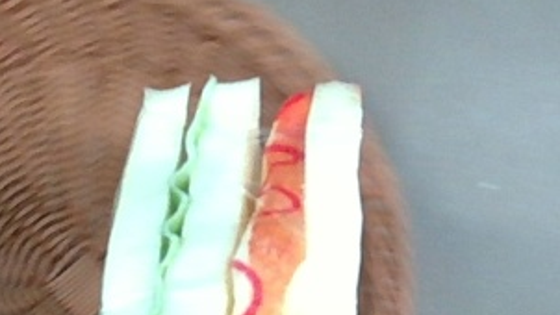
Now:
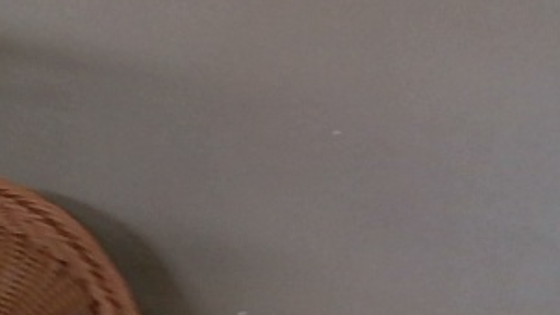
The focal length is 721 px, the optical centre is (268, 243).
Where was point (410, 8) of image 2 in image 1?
out of view
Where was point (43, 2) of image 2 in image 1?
out of view
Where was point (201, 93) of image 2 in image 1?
out of view
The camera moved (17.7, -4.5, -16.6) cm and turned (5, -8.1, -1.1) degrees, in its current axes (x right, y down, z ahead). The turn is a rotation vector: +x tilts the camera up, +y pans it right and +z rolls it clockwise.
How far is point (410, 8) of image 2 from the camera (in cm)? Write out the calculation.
Match in image 1: out of view, so can't triangulate
Depth by eye ~ 48.7 cm
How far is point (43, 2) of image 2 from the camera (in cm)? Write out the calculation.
Match in image 1: out of view, so can't triangulate
Depth by eye ~ 51.9 cm
